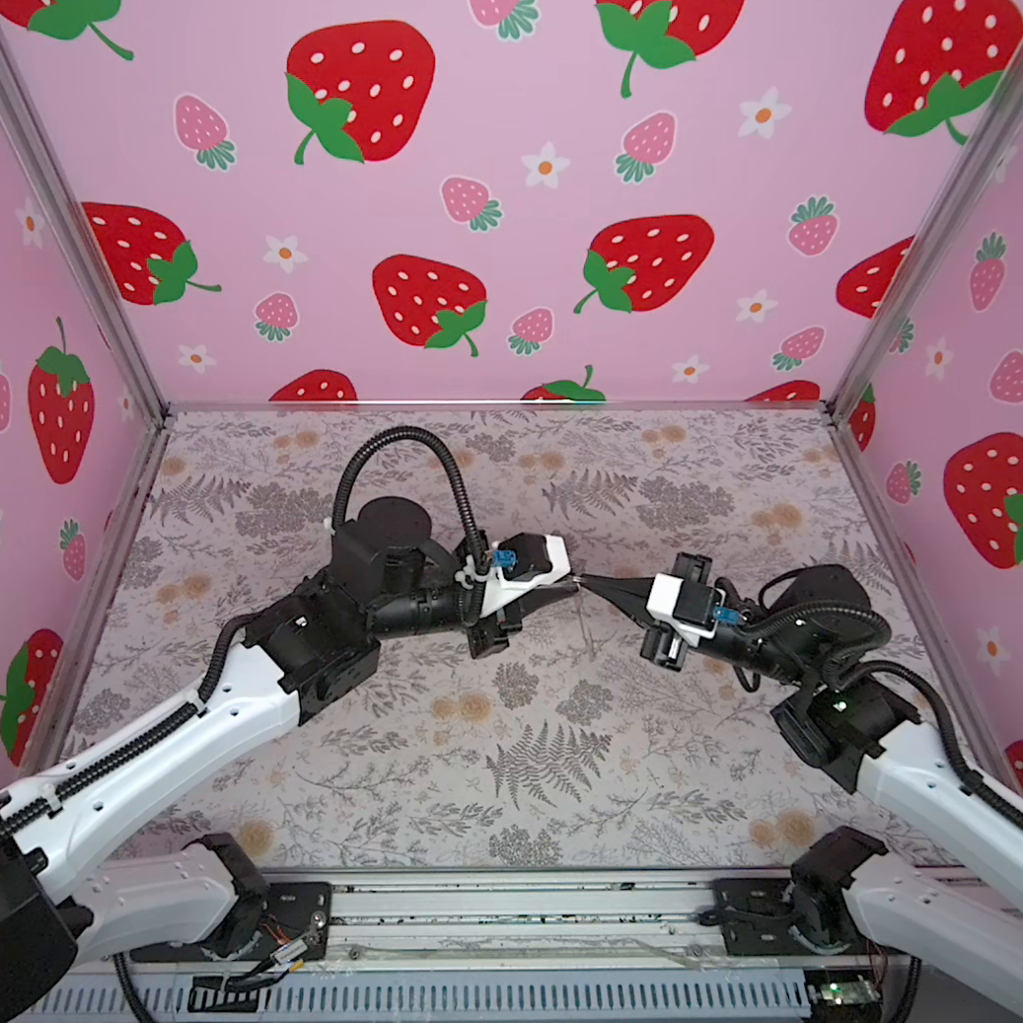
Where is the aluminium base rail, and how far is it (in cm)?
(590, 946), 74.6 cm
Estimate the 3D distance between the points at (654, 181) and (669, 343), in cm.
28.8
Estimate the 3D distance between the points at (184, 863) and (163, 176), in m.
0.820
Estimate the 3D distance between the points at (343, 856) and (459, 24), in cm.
95.3
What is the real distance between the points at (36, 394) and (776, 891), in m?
1.067
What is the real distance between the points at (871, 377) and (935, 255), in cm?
23.5
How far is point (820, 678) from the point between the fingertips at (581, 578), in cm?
20.6
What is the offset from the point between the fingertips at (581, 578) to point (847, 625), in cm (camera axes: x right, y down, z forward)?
17.8, 1.8, -12.2
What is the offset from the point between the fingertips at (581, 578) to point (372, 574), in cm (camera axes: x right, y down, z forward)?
-17.5, -2.1, -13.0
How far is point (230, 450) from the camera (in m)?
1.187
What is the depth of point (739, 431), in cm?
121.3
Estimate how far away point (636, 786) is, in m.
0.846
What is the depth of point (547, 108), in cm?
90.4
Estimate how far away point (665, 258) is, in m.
1.069
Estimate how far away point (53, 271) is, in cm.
101.3
